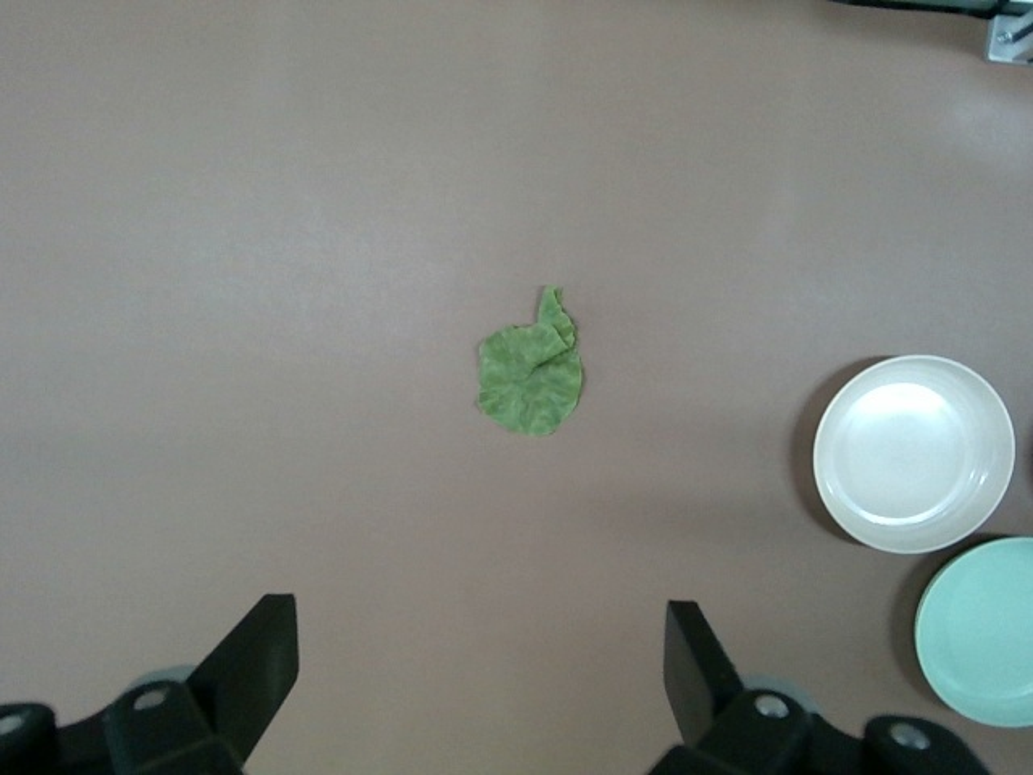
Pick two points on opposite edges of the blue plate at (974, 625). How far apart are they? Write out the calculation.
Real span ≈ 17.8 cm
Opposite edges: (974, 549), (974, 719)
Span in the image = 719 - 549 = 170 px
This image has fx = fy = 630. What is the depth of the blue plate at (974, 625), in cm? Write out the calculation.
Depth = focal length * real span / span in the image = 630 * 17.8 / 170 = 66.0 cm
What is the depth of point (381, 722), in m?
0.672
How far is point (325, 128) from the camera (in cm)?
61.5
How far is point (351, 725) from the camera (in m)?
0.673
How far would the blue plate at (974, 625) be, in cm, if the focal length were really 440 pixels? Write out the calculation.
Depth = focal length * real span / span in the image = 440 * 17.8 / 170 = 46.1 cm
